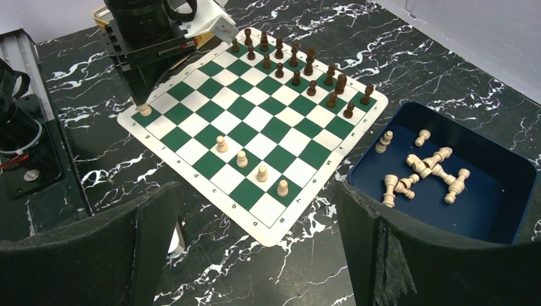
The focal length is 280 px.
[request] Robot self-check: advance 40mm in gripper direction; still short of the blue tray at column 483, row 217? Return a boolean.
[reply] True
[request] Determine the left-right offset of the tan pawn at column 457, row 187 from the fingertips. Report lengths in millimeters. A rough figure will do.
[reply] right 264
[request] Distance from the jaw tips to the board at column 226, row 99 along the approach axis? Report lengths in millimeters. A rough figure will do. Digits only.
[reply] 300
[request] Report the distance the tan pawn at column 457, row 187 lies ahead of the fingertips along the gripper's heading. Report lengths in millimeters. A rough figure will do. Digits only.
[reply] 122
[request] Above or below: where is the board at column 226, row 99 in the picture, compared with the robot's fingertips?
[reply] Above
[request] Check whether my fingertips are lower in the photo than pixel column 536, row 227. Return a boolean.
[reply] False
